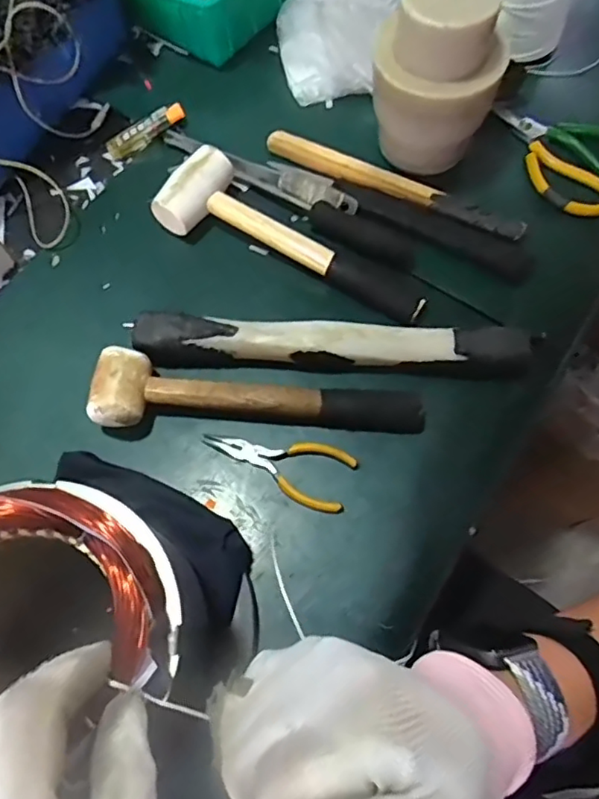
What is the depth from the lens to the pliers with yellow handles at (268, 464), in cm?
45.9
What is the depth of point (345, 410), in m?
0.447
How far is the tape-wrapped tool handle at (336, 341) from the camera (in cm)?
47.9
